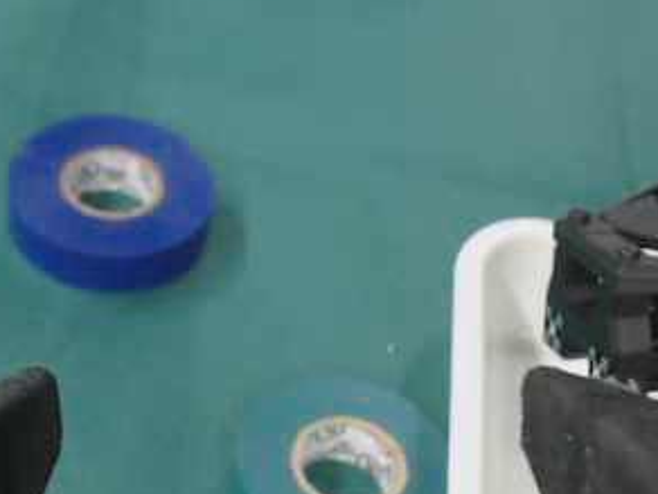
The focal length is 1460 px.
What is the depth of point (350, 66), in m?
0.60
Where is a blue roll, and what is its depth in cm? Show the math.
Position in the image: (111, 195)
Edge pixels: (12, 203), (212, 203)
Span in the image = 212 - 12 = 200 px
Physical span ≈ 6.8 cm
Depth = focal length × physical span / span in the image = 1460 × 6.8 / 200 = 49.6 cm
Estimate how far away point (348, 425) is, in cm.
45.6
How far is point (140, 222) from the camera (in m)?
0.50
